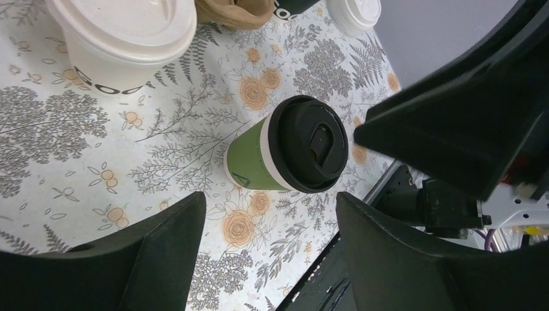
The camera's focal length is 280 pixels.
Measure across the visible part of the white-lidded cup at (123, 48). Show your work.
True size ≈ 8.8 cm
Edges: (68, 48), (187, 48)
Size in pixels = 187 - 68 = 119 px
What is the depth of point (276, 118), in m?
0.228
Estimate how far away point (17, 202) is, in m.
0.214
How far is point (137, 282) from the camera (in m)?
0.072
